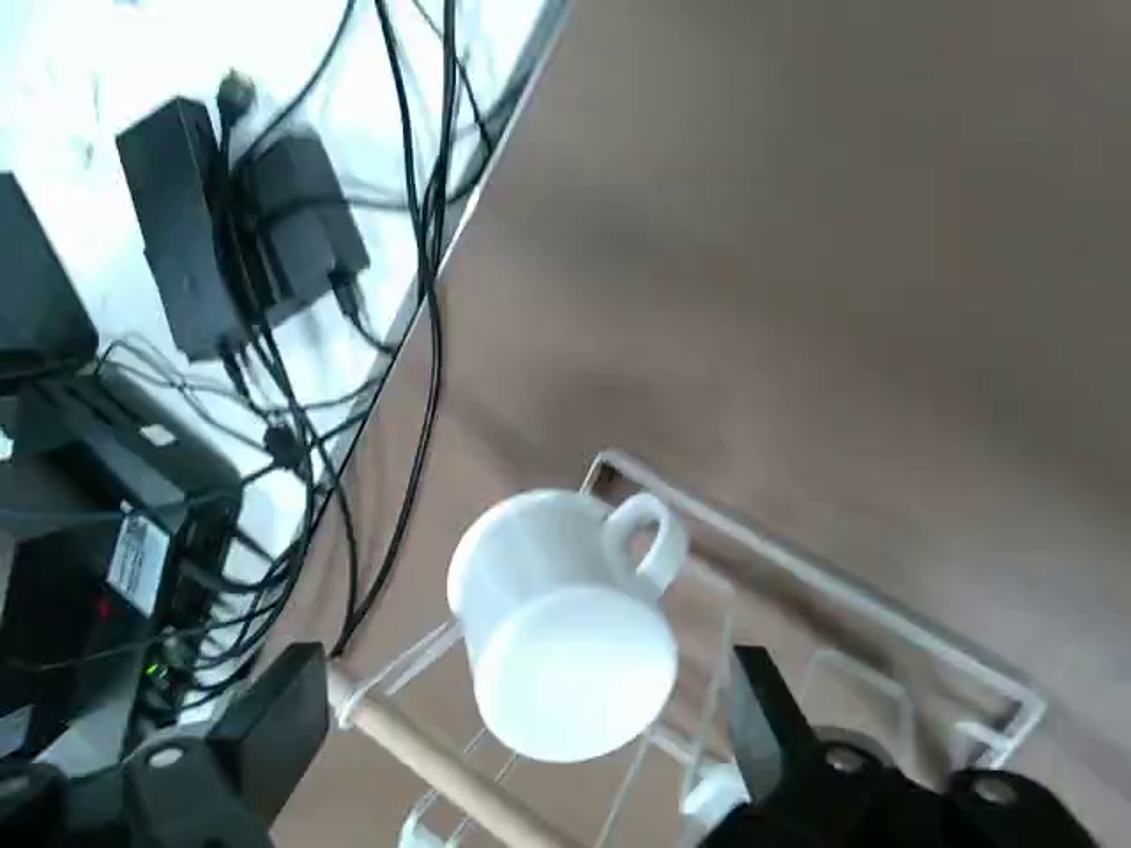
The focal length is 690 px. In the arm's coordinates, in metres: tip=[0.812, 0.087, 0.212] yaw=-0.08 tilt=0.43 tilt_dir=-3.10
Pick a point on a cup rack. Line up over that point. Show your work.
Cup rack: pixel (796, 603)
Going straight down, the gripper lands at: (677, 521)
Offset right in the image: about 0.033 m
Offset up in the image: about -0.068 m
Image right, in the arm's axes = (cos(yaw), sin(yaw)) = (cos(-0.08), sin(-0.08)) = (0.997, -0.080)
Image up, in the arm's axes = (-sin(yaw), cos(yaw)) = (0.080, 0.997)
Move = offset right * image right + offset up * image up = 0.033 * (0.997, -0.080) + (-0.068) * (0.080, 0.997) = (0.027, -0.070) m
New position = tip + move = (0.812, 0.087) + (0.027, -0.070) = (0.839, 0.017) m
Distance to move = sqrt(0.027^2 + (-0.070)^2) = 0.075 m
Lined up before moving (within 0.02 m)? 0.075 >= 0.02, so no
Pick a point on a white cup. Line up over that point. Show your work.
White cup: pixel (562, 622)
Going straight down, the gripper lands at: (677, 521)
Offset right in the image: about -0.017 m
Offset up in the image: about -0.016 m
Image right, in the arm's axes = (cos(yaw), sin(yaw)) = (cos(-0.08), sin(-0.08)) = (0.997, -0.080)
Image up, in the arm's axes = (-sin(yaw), cos(yaw)) = (0.080, 0.997)
Move = offset right * image right + offset up * image up = -0.017 * (0.997, -0.080) + (-0.016) * (0.080, 0.997) = (-0.018, -0.015) m
New position = tip + move = (0.812, 0.087) + (-0.018, -0.015) = (0.794, 0.072) m
Distance to move = sqrt((-0.018)^2 + (-0.015)^2) = 0.023 m
Lined up before moving (within 0.02 m)? 0.023 >= 0.02, so no
